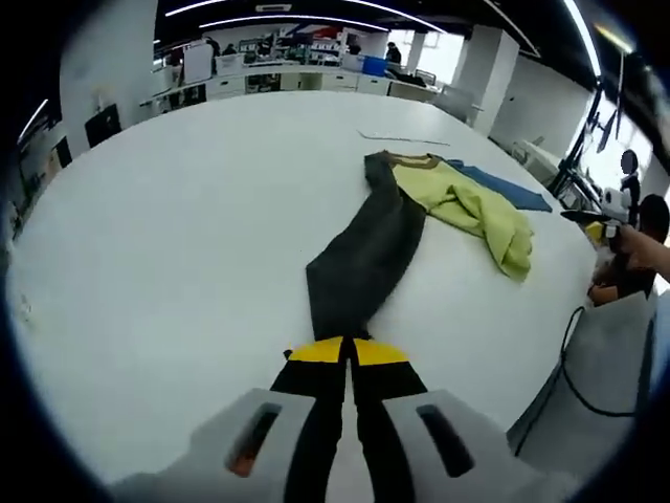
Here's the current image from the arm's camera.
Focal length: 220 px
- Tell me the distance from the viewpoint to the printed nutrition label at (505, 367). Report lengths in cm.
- not found
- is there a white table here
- yep
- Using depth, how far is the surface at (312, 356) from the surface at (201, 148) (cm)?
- 49.5 cm
